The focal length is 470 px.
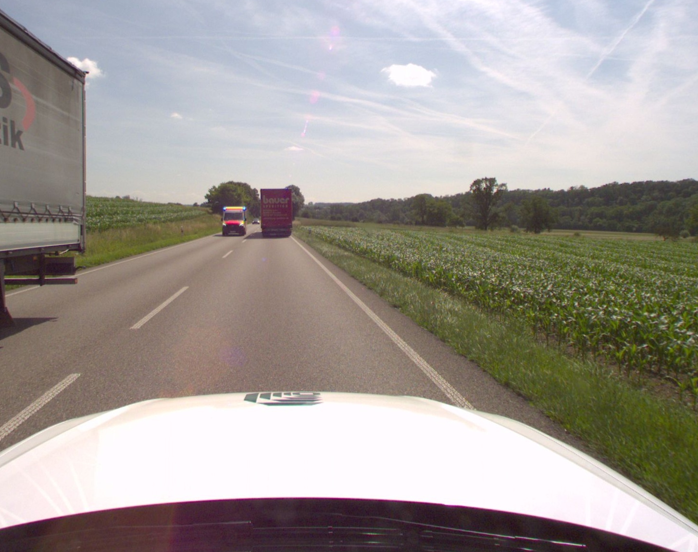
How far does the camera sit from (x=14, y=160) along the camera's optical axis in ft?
16.6

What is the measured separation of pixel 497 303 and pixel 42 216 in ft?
30.3

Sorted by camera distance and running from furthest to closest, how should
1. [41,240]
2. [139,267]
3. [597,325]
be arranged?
[139,267] > [597,325] > [41,240]

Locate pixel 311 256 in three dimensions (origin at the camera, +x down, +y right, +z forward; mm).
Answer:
(-758, -1554, 18422)

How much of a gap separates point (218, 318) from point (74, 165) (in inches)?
131

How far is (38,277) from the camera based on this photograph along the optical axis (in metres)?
5.93

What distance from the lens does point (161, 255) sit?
1948cm

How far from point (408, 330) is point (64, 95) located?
6137 millimetres

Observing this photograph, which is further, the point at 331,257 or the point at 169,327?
the point at 331,257

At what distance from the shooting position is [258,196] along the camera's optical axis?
35.7 m

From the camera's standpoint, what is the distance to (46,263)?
6.27m

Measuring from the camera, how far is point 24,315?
5.59 m

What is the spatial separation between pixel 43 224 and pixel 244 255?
13343mm

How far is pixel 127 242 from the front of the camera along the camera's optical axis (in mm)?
23824

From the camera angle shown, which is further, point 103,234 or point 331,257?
point 331,257

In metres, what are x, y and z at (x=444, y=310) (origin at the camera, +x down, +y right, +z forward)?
(0.50, 1.41, 7.64)

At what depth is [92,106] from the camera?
732 centimetres

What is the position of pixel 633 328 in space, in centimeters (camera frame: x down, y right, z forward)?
(76, 438, 832)

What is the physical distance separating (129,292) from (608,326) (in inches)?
357

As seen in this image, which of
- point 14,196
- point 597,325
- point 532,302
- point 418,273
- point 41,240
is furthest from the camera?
point 418,273

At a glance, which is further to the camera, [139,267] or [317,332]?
[139,267]

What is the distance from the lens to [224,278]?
1172 centimetres

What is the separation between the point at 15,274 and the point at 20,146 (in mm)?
1586
